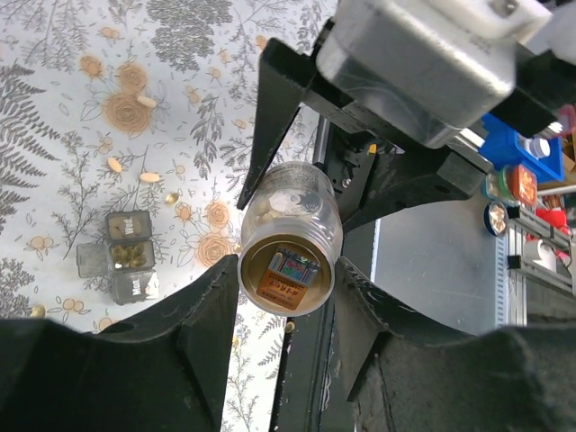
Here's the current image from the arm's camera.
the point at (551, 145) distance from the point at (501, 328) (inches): 36.0
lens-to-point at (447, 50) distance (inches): 2.9
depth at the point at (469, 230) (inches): 26.3
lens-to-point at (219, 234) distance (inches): 15.7
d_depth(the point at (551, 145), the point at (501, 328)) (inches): 28.1
